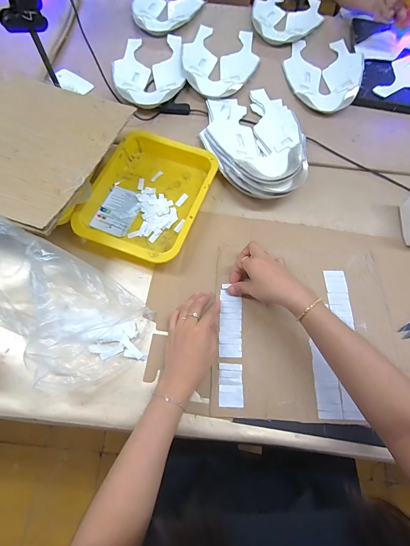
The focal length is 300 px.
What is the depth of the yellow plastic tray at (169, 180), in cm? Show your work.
Edge pixels: (170, 139), (118, 251)
Physical size ≈ 23.2 cm
Size in pixels = sqrt((170 - 118)^2 + (251 - 139)^2) = 123 px
Depth = focal length * physical size / size in pixels = 300 * 23.2 / 123 = 56.6 cm
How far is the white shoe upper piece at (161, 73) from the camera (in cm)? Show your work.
Edge pixels: (141, 39), (141, 108)
Physical size ≈ 16.2 cm
Size in pixels = 108 - 39 = 69 px
Depth = focal length * physical size / size in pixels = 300 * 16.2 / 69 = 70.4 cm
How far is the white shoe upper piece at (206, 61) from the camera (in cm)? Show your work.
Edge pixels: (181, 60), (259, 60)
Physical size ≈ 19.1 cm
Size in pixels = 259 - 181 = 78 px
Depth = focal length * physical size / size in pixels = 300 * 19.1 / 78 = 73.5 cm
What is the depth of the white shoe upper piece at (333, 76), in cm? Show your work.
Edge pixels: (282, 66), (364, 66)
Physical size ≈ 20.0 cm
Size in pixels = 364 - 282 = 82 px
Depth = focal length * physical size / size in pixels = 300 * 20.0 / 82 = 73.2 cm
